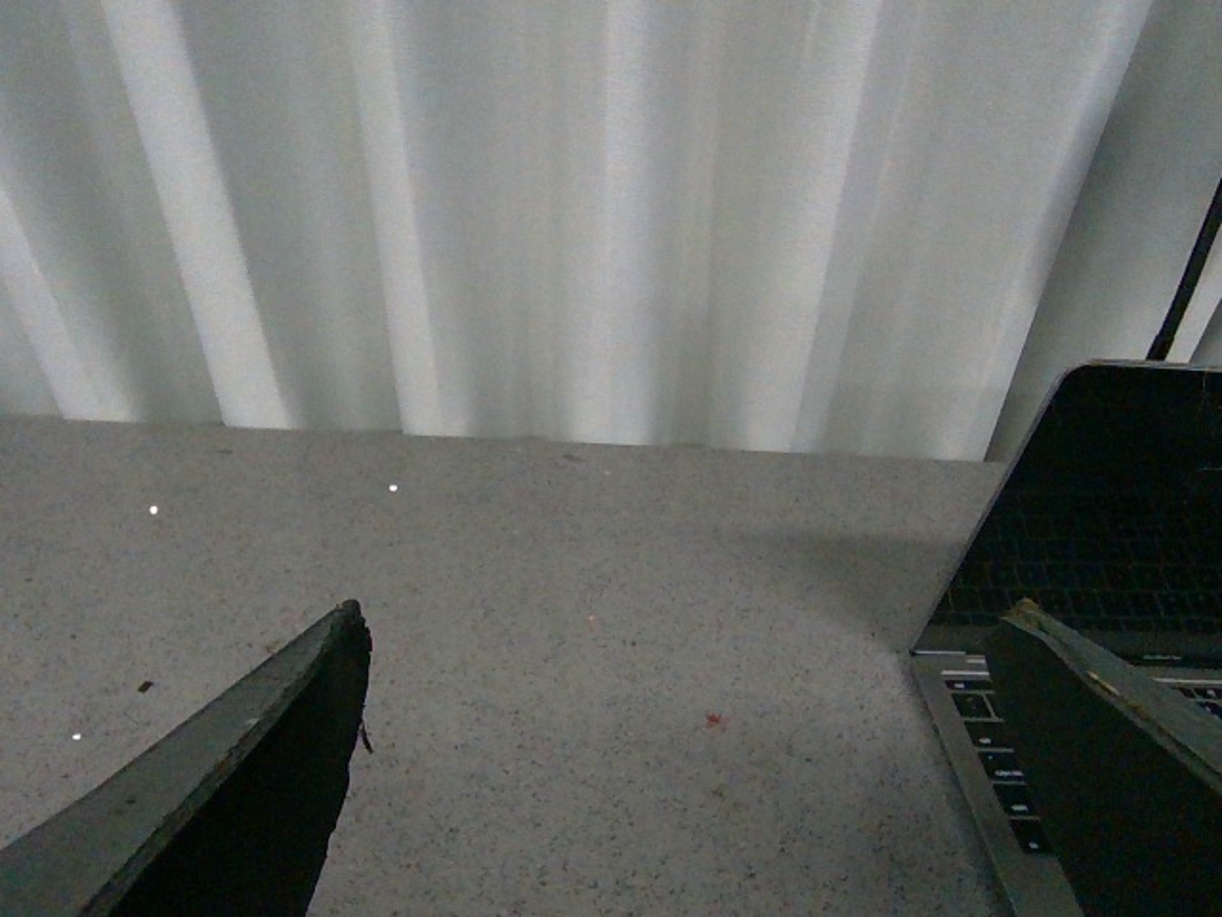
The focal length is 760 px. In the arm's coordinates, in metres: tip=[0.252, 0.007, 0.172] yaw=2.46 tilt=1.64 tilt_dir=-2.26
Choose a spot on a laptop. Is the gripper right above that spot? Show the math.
Laptop: at (1110, 533)
Spot straight below the gripper: below the image
Error right in the image ≈ 0.238 m
Error up in the image ≈ 0.230 m
Image right, in the arm's axes = (cos(yaw), sin(yaw)) = (cos(2.46), sin(2.46)) = (-0.777, 0.630)
Image up, in the arm's axes = (-sin(yaw), cos(yaw)) = (-0.630, -0.777)
Move = error right · image right + error up · image up = 0.238 · (-0.777, 0.630) + 0.230 · (-0.630, -0.777) = (-0.330, -0.029) m
New position = tip + move = (0.252, 0.007) + (-0.330, -0.029) = (-0.078, -0.022) m
Length of the move = √((-0.330)² + (-0.029)²) = 0.331 m
Lined up (within 0.02 m)? 0.331 ≥ 0.02, so no
